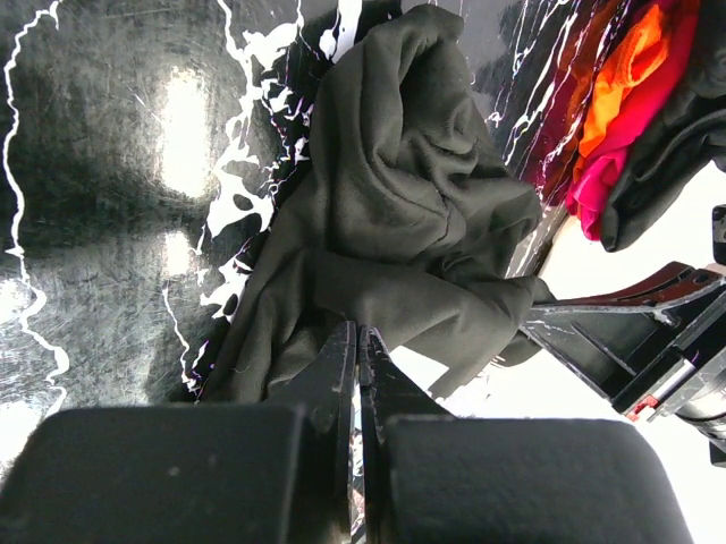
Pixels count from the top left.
[request] For this image, determine the depth of the dark t-shirt at pixel (397, 193). Roughly is fine.
[reply] ~164 millimetres
